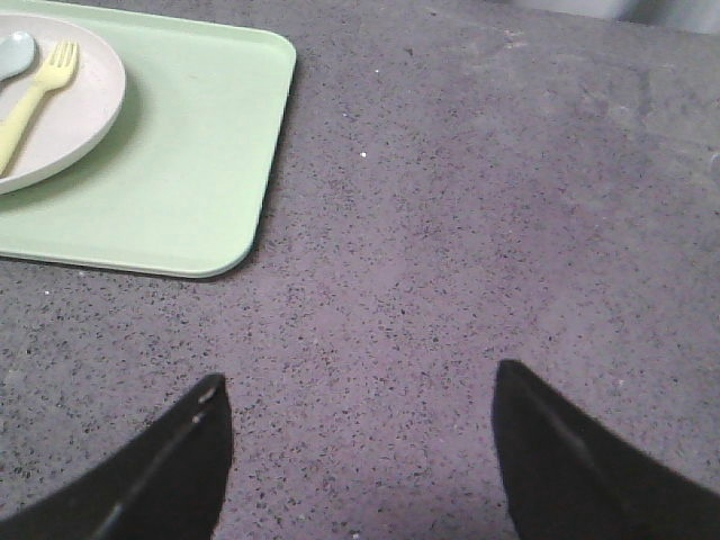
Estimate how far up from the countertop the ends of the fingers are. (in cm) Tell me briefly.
I'd estimate 18.8 centimetres.
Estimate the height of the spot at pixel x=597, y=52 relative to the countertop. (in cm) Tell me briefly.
It's 0.0 centimetres up.
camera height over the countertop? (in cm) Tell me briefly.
It's 30.0 centimetres up.
